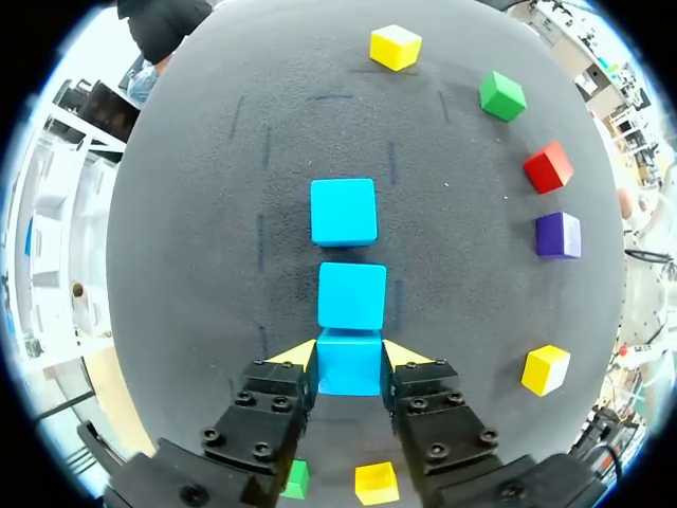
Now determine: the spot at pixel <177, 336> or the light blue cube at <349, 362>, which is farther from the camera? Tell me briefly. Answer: Farther: the spot at pixel <177, 336>
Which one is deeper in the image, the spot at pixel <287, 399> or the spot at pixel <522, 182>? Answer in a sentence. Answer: It would be the spot at pixel <522, 182>.
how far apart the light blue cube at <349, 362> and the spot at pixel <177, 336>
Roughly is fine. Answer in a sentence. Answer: I get 14cm.
